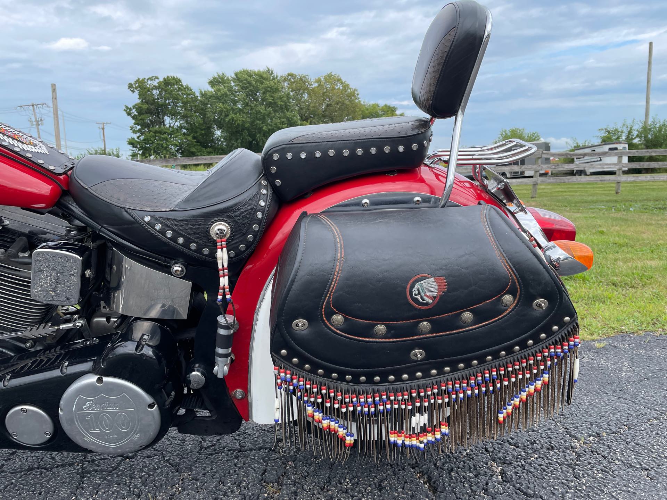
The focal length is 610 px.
**How far away does the round chrome engine cover @ (108, 415) sit from the point where this was shot?**
In this image, the depth of the round chrome engine cover @ (108, 415) is roughly 104.5cm.

**From where this photo was taken, how far away is the black leather seat @ (177, 202)?**
The distance from the camera to the black leather seat @ (177, 202) comes out to 102.4cm.

**Would a ruler show the round chrome engine cover @ (108, 415) as wider than 30cm?**
no

**What's the length of the vector from the black leather seat @ (177, 202) to the round chrome engine cover @ (108, 415)?**
Between the black leather seat @ (177, 202) and the round chrome engine cover @ (108, 415), the distance is 38.3cm.

